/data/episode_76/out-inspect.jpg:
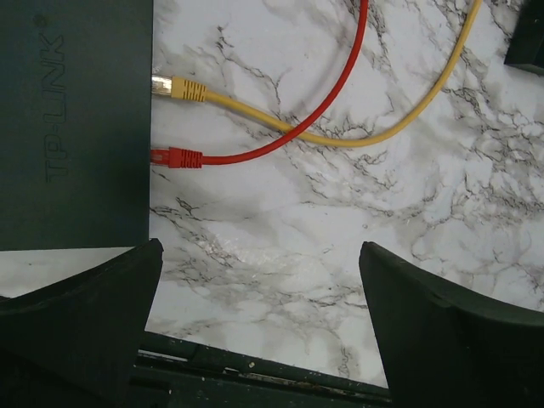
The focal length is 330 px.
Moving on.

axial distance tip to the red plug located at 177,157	82 mm.
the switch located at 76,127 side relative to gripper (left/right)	Left.
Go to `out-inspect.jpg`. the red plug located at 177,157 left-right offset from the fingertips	Left 56 mm.
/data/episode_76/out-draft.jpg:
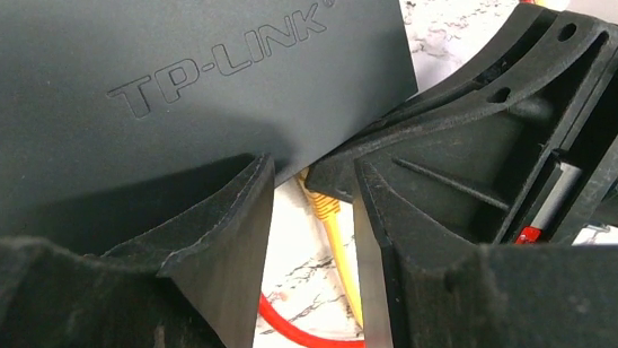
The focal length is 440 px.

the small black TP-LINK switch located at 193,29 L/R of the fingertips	Left.
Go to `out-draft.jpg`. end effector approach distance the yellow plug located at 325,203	12 mm.
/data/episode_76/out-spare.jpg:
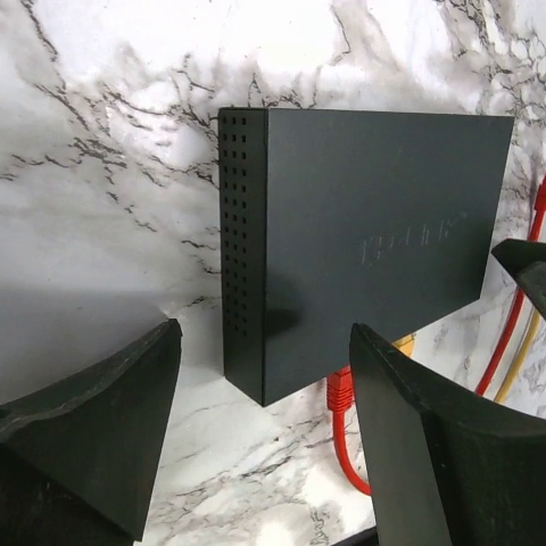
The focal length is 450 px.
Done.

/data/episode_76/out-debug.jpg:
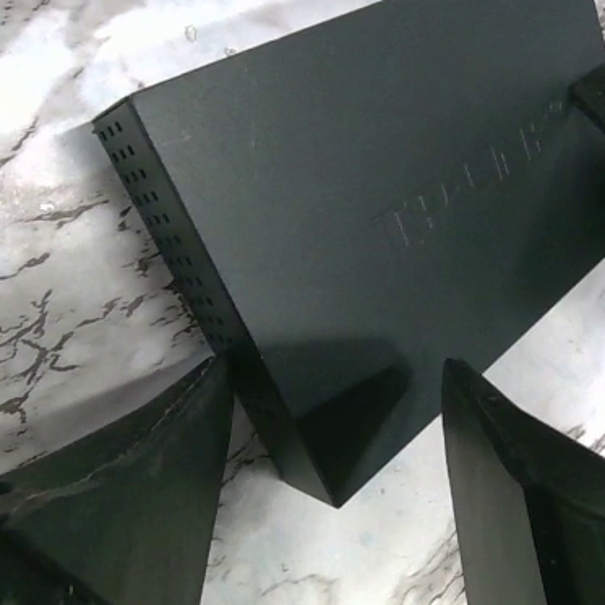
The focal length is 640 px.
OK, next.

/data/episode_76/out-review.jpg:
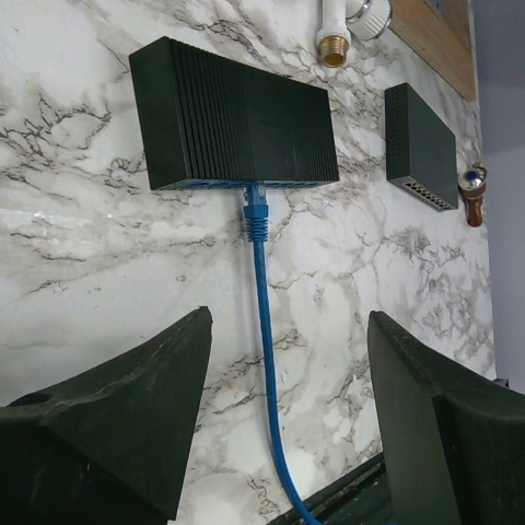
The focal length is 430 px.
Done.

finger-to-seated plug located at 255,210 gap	116 mm.
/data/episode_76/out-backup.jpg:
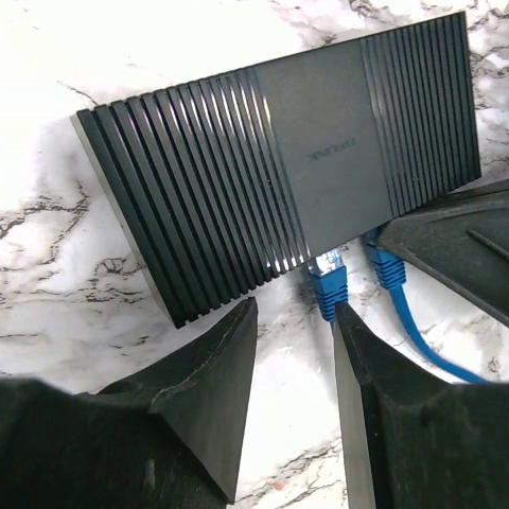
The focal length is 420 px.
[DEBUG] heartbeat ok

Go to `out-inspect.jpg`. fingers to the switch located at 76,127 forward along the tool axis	70 mm.
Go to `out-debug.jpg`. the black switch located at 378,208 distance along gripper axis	29 mm.
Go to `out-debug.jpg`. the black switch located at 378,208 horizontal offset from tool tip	Right 9 mm.
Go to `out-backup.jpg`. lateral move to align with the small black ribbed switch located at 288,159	Left 1 mm.
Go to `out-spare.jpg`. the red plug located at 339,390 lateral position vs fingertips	Right 32 mm.
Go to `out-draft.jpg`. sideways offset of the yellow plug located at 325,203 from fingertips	Right 4 mm.
